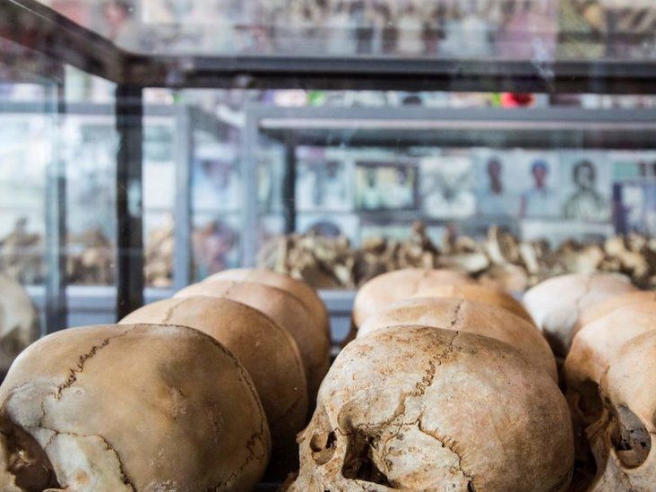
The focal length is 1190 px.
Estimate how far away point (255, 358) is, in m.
0.867
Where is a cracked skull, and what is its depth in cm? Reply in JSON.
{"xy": [436, 418], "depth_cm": 75.6}
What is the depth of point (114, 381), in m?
0.763
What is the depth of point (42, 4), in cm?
96.5
